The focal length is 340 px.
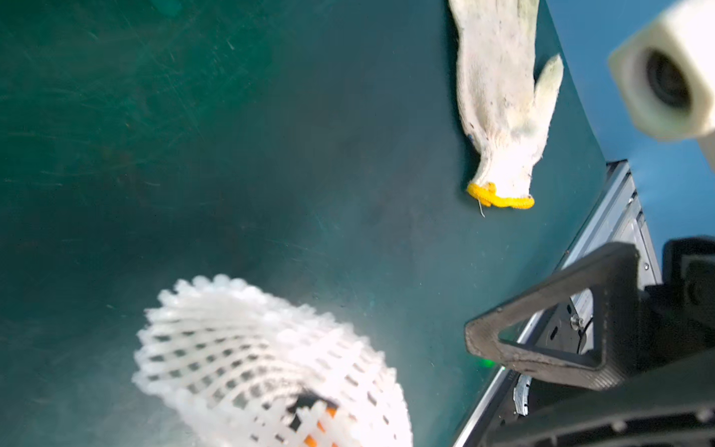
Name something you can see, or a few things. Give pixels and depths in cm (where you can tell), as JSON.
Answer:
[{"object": "white foam net", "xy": [270, 387]}, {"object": "white work glove", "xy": [500, 79], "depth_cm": 29.4}]

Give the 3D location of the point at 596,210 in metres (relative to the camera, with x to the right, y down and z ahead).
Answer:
(0.278, -0.012, 0.385)

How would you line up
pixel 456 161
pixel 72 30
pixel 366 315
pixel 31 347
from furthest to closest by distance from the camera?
pixel 456 161 > pixel 366 315 > pixel 72 30 > pixel 31 347

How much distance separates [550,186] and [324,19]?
26.0 centimetres

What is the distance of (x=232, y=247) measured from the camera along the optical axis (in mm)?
189

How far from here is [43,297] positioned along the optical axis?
14.9 cm

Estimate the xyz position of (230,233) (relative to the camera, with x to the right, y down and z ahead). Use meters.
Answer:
(-0.070, 0.006, 0.189)

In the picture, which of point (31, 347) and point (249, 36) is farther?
point (249, 36)

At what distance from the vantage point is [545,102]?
328 millimetres

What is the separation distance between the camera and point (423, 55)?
0.27m

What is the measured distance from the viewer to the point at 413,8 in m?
0.27

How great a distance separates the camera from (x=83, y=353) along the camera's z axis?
153mm

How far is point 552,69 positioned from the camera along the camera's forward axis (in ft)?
1.10

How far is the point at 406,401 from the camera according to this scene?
238 millimetres

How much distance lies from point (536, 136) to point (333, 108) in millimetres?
200

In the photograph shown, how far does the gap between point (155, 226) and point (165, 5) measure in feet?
0.33

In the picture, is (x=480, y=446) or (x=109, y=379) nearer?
(x=109, y=379)

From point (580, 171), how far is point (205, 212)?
0.38 meters
